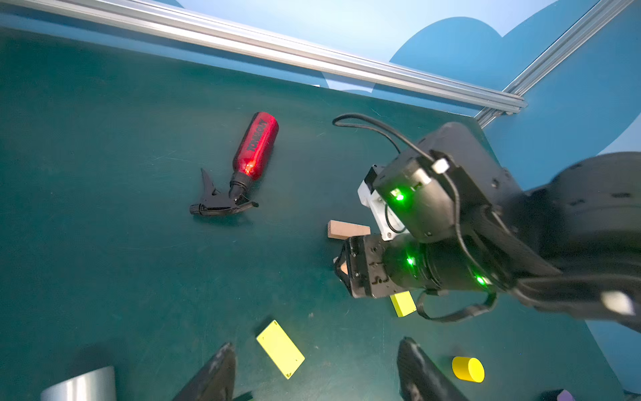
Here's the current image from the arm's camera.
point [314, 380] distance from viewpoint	0.29 metres
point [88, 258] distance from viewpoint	0.26 metres
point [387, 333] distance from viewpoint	0.34 metres
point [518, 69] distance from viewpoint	0.62 metres
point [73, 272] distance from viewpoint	0.25 metres
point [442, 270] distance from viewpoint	0.18 metres
